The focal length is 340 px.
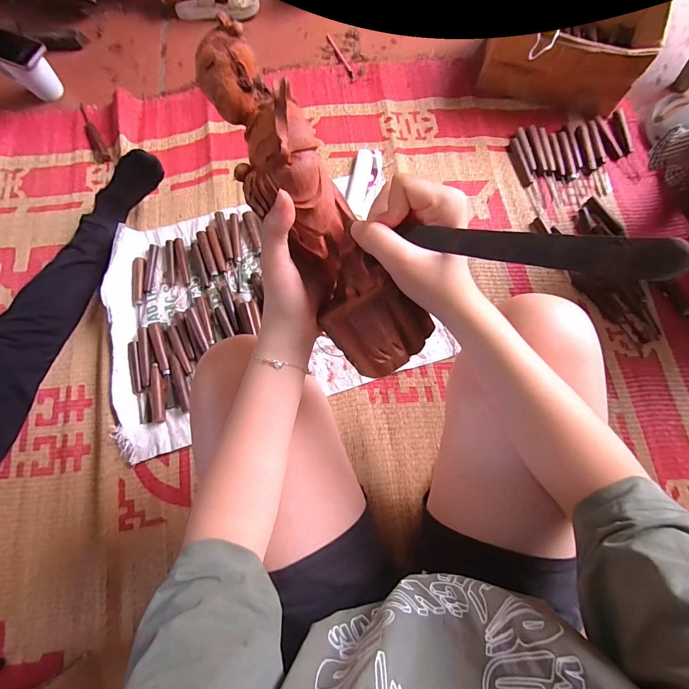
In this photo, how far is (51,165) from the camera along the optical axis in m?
0.819

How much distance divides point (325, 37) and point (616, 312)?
38.58 inches

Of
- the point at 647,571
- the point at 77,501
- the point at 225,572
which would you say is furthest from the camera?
the point at 77,501

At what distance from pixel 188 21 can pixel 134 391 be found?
104.7 centimetres

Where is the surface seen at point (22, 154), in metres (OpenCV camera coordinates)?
(-0.802, -0.474, 0.837)

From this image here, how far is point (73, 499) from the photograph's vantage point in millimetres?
620

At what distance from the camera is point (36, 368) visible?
64.9 centimetres

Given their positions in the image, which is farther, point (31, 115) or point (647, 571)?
point (31, 115)

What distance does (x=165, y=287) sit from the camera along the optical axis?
72.4 centimetres

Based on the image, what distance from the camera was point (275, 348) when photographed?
27.7 cm

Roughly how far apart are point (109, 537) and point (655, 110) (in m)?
1.410

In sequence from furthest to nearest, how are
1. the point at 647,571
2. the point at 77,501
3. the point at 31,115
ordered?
1. the point at 31,115
2. the point at 77,501
3. the point at 647,571

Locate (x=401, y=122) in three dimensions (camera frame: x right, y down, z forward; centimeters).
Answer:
(13.7, -53.5, 81.0)

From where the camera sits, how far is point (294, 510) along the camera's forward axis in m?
0.338

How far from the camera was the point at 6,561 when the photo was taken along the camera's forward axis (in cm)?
59.4

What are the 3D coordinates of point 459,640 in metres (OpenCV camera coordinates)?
(0.089, 0.230, 0.261)

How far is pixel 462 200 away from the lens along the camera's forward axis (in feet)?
0.718

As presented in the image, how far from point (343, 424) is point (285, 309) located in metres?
0.429

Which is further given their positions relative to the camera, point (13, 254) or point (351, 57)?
point (351, 57)

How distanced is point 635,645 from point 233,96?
42.4cm

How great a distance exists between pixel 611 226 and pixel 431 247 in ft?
2.390

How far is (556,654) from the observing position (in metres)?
0.211

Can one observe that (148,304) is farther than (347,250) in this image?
Yes
